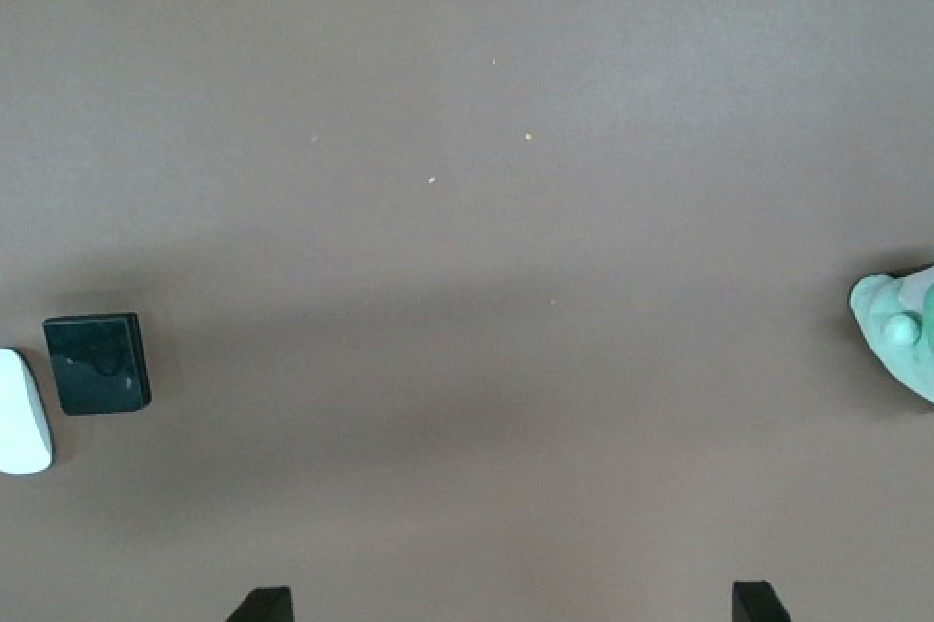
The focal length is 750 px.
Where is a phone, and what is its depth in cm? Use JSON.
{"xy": [97, 362], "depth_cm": 61.4}
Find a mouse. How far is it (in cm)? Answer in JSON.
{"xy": [4, 411], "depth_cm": 61.8}
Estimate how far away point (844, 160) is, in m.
0.581
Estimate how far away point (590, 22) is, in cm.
56.4
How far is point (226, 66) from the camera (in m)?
0.578
